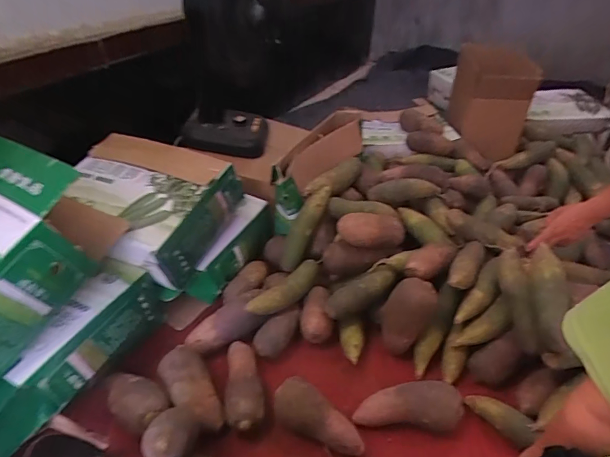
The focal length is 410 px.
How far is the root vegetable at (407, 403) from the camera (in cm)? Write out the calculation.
Edge pixels: (358, 405), (463, 413)
Real size ≈ 18.6 cm
Size in pixels = √((463 − 358)² + (413 − 405)²) = 105 px
Distance = focal length × real size / size in pixels = 410 × 18.6 / 105 = 72.6 cm
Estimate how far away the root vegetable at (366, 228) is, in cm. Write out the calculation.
Edge pixels: (336, 228), (405, 233)
Real size ≈ 15.7 cm
Size in pixels = √((405 − 336)² + (233 − 228)²) = 69 px
Distance = focal length × real size / size in pixels = 410 × 15.7 / 69 = 93.3 cm
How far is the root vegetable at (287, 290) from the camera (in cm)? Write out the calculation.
Edge pixels: (249, 312), (318, 261)
Real size ≈ 18.3 cm
Size in pixels = √((318 − 249)² + (312 − 261)²) = 86 px
Distance = focal length × real size / size in pixels = 410 × 18.3 / 86 = 87.2 cm
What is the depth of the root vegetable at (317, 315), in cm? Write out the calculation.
Edge pixels: (316, 286), (316, 344)
Real size ≈ 12.4 cm
Size in pixels = 344 − 286 = 58 px
Distance = focal length × real size / size in pixels = 410 × 12.4 / 58 = 87.7 cm
